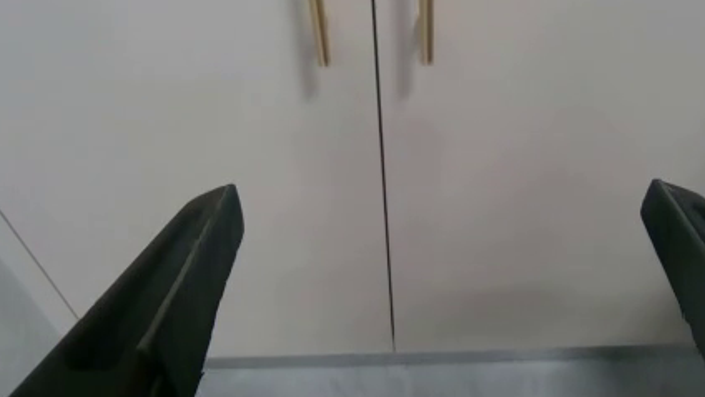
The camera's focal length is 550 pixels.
1. Estimate depth: the point at (137, 19). Tell me briefly.
44.8 centimeters or so.
2. Please report the distance between the lens and the cupboard doors near (574, 170). Tell me briefly.
Its depth is about 53.8 centimeters.
3. camera to the point at (296, 286) distance pls
Tell me briefly.
Roughly 67.1 centimeters.
4. Could you work out the distance between the cupboard doors near (574, 170) and the point at (660, 25)? Tell me briefly.
Estimated: 16.0 centimeters.
5. Depth comparison between the point at (293, 344) and the point at (634, 105): which is farther? Tell me briefly.
The point at (293, 344) is the farther one.
6. Estimate depth: the point at (303, 110). Tell me briefly.
Somewhere near 50.0 centimeters.
